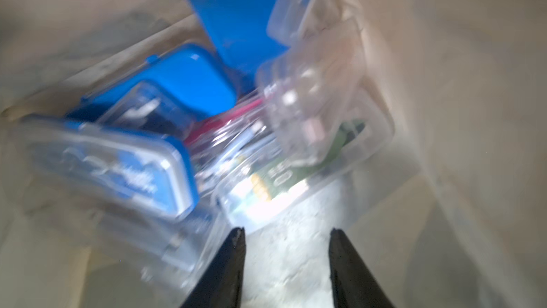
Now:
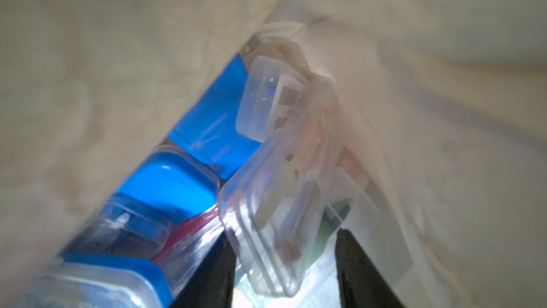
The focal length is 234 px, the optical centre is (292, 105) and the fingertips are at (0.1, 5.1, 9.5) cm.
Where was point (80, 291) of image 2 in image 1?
[116, 154]
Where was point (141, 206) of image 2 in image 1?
[168, 96]
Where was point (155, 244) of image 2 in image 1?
[181, 133]
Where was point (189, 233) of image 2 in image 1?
[212, 129]
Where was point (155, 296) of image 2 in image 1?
[182, 166]
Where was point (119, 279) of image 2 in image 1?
[152, 149]
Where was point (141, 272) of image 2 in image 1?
[170, 145]
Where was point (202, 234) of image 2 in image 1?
[222, 133]
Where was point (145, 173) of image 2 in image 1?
[175, 59]
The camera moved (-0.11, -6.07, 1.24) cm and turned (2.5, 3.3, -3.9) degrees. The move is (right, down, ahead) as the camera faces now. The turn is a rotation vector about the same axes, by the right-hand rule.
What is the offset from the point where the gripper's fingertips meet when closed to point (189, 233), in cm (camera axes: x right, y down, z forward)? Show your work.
Same point in image 1: (212, 129)
Lens distortion: small
Without the rotation = (212, 129) rotated by (-2.5, -3.3, 3.9) degrees = (194, 134)
Parallax in y = 134 − 233 = -99 px
Pixels from centre = 134 − 105 = 29 px
Depth = (focal length × move down − pixels from centre × move ahead) ÷ parallax = (234 × (-6.07) − 29 × 1.24) ÷ (-99) = (-1420.38 − 35.96) ÷ (-99) = -1456.34 ÷ (-99) = 14.7 cm
Right of the camera ≈ -6.4 cm
Down from the camera ≈ 7.5 cm
Offset = (right, down, depth) − fingertips = (-6.4, 7.5, 14.7) − (0.1, 5.1, 9.5) = (-6.5, 2.4, 5.2) cm
Between the fingers? no
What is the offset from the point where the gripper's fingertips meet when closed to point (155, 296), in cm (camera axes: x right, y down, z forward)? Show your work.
Same point in image 1: (182, 166)
Lens distortion: small
Without the rotation = (182, 166) rotated by (-2.5, -3.3, 3.9) degrees = (159, 171)
Parallax in y = 171 − 296 = -125 px
Pixels from centre = 171 − 105 = 66 px
Depth = (focal length × move down − pixels from centre × move ahead) ÷ parallax = (234 × (-6.07) − 66 × 1.24) ÷ (-125) = (-1420.38 − 81.84) ÷ (-125) = -1502.22 ÷ (-125) = 12.0 cm
Right of the camera ≈ -7.0 cm
Down from the camera ≈ 9.1 cm
Offset = (right, down, depth) − fingertips = (-7.0, 9.1, 12.0) − (0.1, 5.1, 9.5) = (-7.1, 4.0, 2.5) cm
Between the fingers? no
